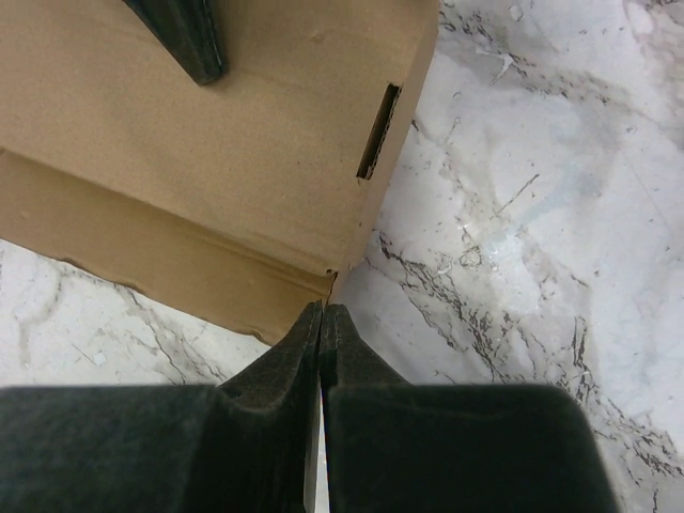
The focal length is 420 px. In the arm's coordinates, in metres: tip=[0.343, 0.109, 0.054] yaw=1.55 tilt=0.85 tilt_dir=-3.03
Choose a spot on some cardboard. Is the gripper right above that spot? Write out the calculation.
Cardboard: at (224, 198)
Spot straight below the gripper: (340, 295)
Offset right in the image ≈ -0.030 m
Offset up in the image ≈ 0.038 m
Image right, in the arm's axes = (cos(yaw), sin(yaw)) = (cos(1.55), sin(1.55)) = (0.021, 1.000)
Image up, in the arm's axes = (-sin(yaw), cos(yaw)) = (-1.000, 0.021)
Move = offset right × image right + offset up × image up = -0.030 × (0.021, 1.000) + 0.038 × (-1.000, 0.021) = (-0.039, -0.029) m
Target = tip + move = (0.343, 0.109) + (-0.039, -0.029) = (0.304, 0.080) m
Distance to move = √((-0.039)² + (-0.029)²) = 0.049 m
Lined up (within 0.02 m)? 0.049 ≥ 0.02, so no
